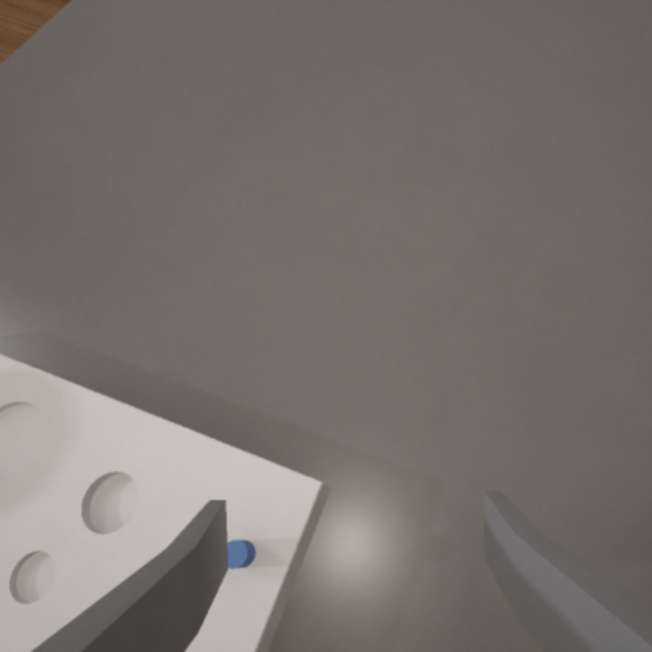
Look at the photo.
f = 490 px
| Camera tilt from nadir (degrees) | 27 |
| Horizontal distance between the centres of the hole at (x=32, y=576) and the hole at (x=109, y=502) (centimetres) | 3 |
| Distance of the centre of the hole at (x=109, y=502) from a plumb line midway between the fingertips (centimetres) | 10 |
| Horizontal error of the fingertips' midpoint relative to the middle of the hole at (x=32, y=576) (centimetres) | 12 |
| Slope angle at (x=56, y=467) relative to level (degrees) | 0 |
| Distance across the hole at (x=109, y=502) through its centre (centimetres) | 2 |
